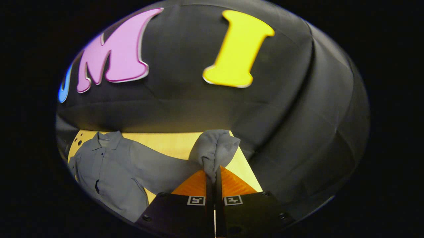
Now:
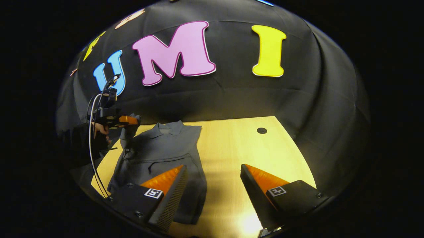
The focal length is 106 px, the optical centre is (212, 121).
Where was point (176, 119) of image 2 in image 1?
[112, 129]
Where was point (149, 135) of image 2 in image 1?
[89, 148]
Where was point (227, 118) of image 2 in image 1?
[172, 131]
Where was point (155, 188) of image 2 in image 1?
on the gripper
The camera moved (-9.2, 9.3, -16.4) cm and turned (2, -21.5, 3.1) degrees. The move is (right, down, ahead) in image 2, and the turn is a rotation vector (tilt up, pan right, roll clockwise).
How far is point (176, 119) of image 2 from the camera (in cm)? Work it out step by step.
Match in image 1: (112, 129)
Lens distortion: too large to triangulate
Estimated depth: about 65.3 cm
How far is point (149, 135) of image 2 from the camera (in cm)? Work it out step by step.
Match in image 1: (89, 148)
Lens distortion: too large to triangulate
Estimated depth: about 58.2 cm
